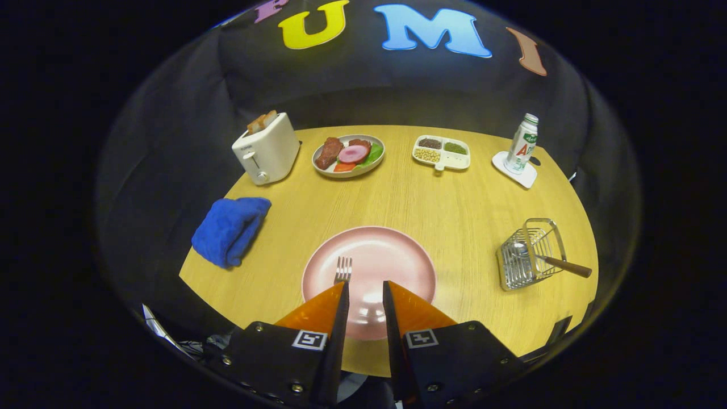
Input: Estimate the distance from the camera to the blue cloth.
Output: 0.283 m.
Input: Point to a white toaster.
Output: (267, 150)
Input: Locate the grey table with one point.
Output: I can't tell, because I don't see any grey table.
